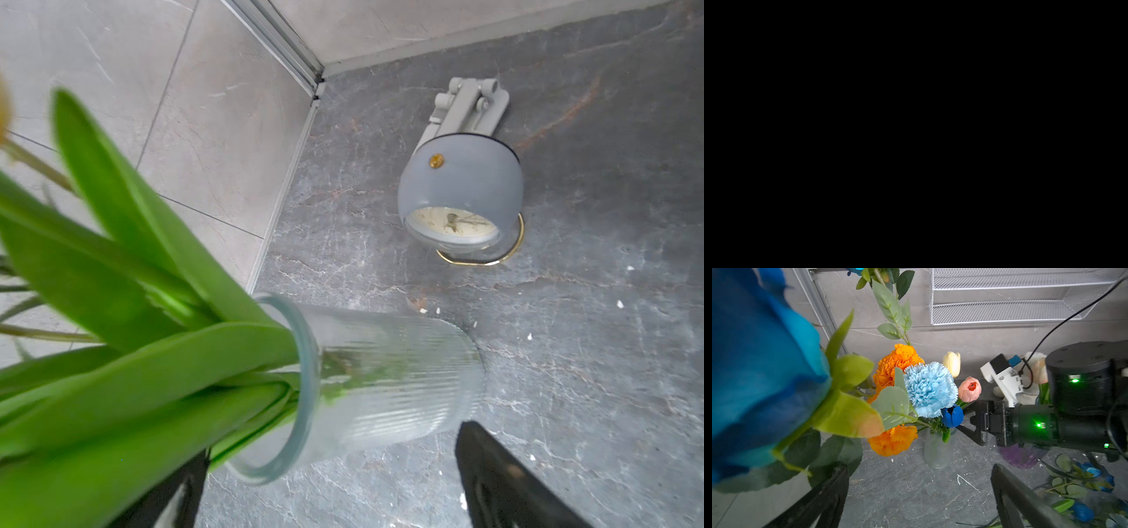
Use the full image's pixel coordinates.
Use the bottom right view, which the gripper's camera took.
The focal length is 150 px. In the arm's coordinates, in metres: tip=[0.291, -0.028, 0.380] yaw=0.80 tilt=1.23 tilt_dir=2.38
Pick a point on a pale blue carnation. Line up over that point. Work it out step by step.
Pale blue carnation: at (928, 389)
Going straight down, the gripper lands at: (921, 522)
Gap right in the image ≈ 0.010 m
Gap up in the image ≈ 0.085 m
Image right, in the arm's axes = (cos(yaw), sin(yaw)) = (cos(0.80), sin(0.80)) = (0.697, 0.717)
Image up, in the arm's axes = (-sin(yaw), cos(yaw)) = (-0.717, 0.697)
Move = gap right · image right + gap up · image up = 0.010 · (0.697, 0.717) + 0.085 · (-0.717, 0.697) = (-0.054, 0.066) m
Target = tip + move = (0.291, -0.028) + (-0.054, 0.066) = (0.237, 0.038) m
Distance to move = √((-0.054)² + 0.066²) = 0.085 m
Lined up before the move (within 0.02 m)? 0.085 ≥ 0.02, so no
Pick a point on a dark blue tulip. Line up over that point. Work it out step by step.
Dark blue tulip: at (952, 416)
Going straight down, the gripper lands at: (921, 522)
Gap right in the image ≈ 0.048 m
Gap up in the image ≈ 0.098 m
Image right, in the arm's axes = (cos(yaw), sin(yaw)) = (cos(0.80), sin(0.80)) = (0.697, 0.717)
Image up, in the arm's axes = (-sin(yaw), cos(yaw)) = (-0.717, 0.697)
Move = gap right · image right + gap up · image up = 0.048 · (0.697, 0.717) + 0.098 · (-0.717, 0.697) = (-0.037, 0.103) m
Target = tip + move = (0.291, -0.028) + (-0.037, 0.103) = (0.254, 0.075) m
Distance to move = √((-0.037)² + 0.103²) = 0.109 m
Lined up before the move (within 0.02 m)? 0.109 ≥ 0.02, so no
